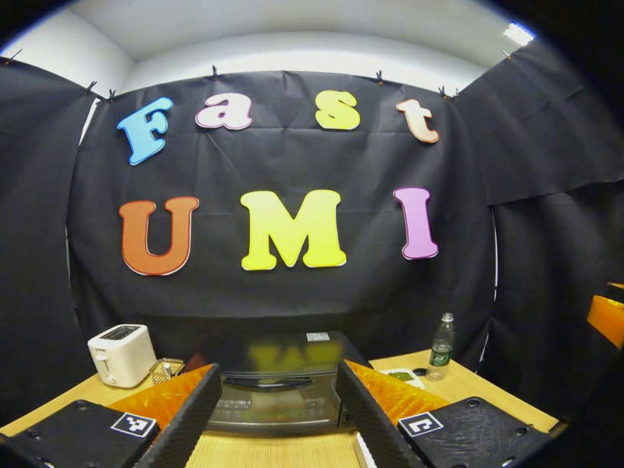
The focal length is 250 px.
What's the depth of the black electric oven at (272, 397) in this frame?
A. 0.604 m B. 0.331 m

B

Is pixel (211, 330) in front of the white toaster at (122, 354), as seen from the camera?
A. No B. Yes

A

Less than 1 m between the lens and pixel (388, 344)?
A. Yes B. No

A

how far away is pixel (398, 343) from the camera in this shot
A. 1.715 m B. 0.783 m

B

